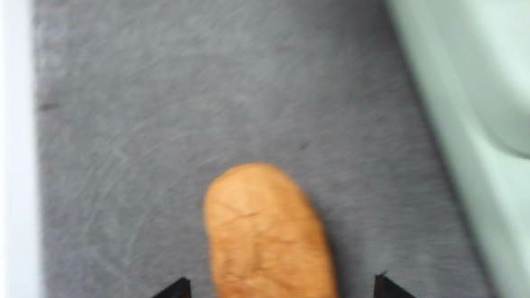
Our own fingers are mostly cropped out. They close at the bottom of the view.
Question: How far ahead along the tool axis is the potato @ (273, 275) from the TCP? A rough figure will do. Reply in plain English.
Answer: Moving straight along its axis, the tool tip reaches the level of the potato @ (273, 275) after 4 cm.

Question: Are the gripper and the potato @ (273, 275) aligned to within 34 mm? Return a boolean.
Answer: true

